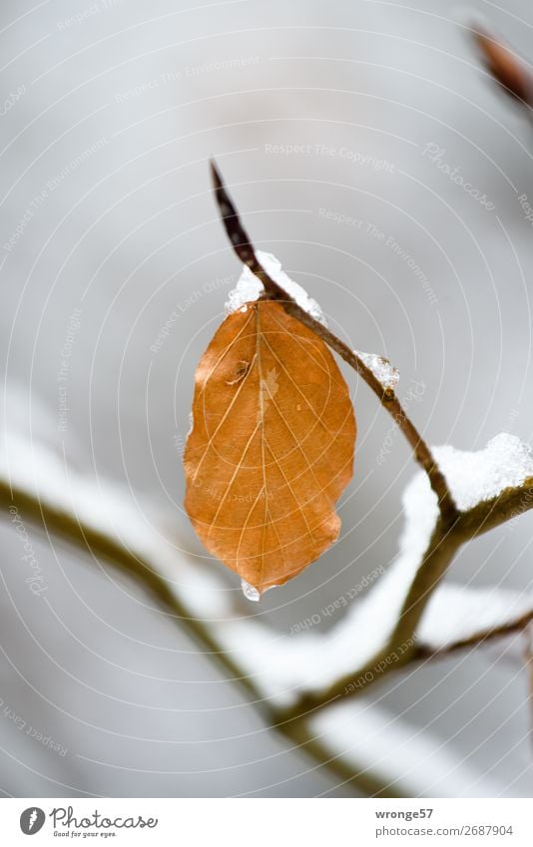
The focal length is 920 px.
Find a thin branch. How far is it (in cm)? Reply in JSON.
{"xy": [336, 345], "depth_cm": 17.0}
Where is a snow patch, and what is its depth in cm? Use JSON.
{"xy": [257, 289], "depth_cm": 17.9}
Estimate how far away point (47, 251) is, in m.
0.242
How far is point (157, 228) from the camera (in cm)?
23.7
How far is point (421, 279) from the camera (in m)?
0.233
